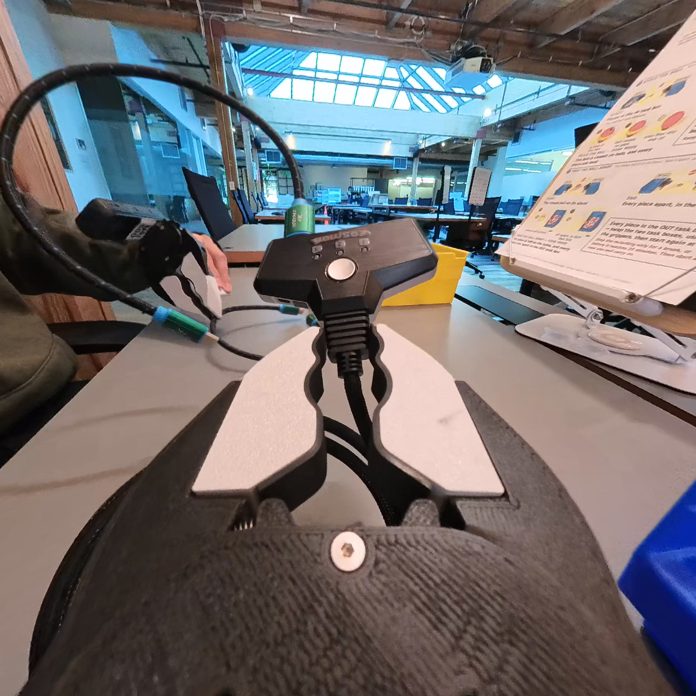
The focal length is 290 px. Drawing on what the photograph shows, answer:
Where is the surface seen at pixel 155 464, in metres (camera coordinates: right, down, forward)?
(-0.045, 0.027, 0.068)

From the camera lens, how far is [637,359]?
388 mm

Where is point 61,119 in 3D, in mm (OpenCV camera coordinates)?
(-3462, -2760, 3532)

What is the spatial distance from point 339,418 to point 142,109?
6.668 metres

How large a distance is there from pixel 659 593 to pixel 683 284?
0.273 metres

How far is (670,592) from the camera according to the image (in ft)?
0.373

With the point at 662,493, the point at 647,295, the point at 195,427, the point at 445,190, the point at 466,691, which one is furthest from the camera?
the point at 445,190

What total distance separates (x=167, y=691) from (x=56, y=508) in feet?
0.753

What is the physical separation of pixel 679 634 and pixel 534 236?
0.467 m

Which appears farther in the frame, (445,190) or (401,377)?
(445,190)

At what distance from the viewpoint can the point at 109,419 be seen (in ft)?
0.859

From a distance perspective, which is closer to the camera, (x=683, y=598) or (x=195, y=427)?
(x=195, y=427)

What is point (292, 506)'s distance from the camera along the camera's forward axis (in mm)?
74

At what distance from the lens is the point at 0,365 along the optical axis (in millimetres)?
255

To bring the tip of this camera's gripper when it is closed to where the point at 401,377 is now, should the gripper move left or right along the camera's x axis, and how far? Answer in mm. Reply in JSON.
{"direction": "right", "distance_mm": 17}

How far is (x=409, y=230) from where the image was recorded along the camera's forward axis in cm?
16.2

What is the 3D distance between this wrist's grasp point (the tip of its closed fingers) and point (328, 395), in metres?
0.170

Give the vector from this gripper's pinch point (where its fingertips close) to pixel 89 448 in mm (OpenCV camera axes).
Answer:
(-205, 88, 87)

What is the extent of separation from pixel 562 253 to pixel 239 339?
458 mm

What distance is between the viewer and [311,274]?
0.152 meters

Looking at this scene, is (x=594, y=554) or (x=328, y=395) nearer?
(x=594, y=554)

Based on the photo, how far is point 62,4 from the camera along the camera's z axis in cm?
339.9

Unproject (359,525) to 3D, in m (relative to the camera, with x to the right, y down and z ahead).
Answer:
(0.007, 0.111, 0.183)

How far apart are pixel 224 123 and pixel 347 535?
5.692 meters

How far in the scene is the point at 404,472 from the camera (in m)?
0.068

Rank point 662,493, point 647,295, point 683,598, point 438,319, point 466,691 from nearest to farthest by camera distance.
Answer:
point 466,691 → point 683,598 → point 662,493 → point 647,295 → point 438,319

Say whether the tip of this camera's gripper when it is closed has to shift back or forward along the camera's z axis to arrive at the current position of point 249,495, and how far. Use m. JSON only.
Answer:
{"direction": "back", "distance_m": 0.082}
